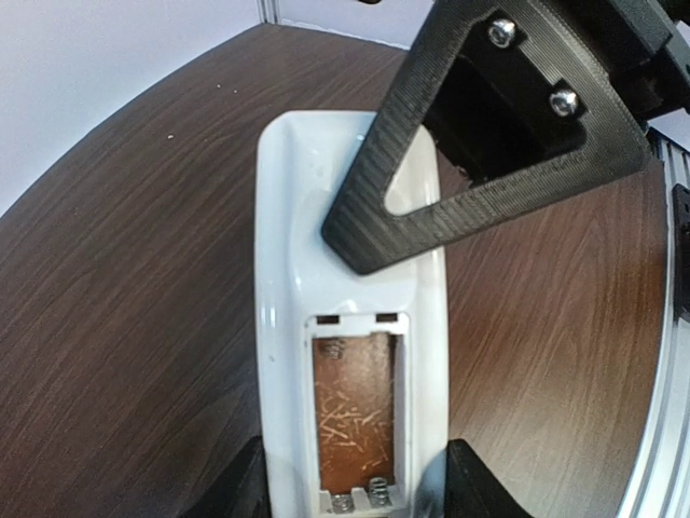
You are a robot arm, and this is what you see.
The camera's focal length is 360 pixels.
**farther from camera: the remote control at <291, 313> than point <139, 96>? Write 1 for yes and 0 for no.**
0

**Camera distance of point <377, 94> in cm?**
Somewhere near 39.7 cm.

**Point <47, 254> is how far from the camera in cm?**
I'd estimate 28.7 cm.

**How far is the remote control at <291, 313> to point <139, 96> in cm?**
roughly 54.1 cm

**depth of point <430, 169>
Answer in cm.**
I'd say 8.6 cm.

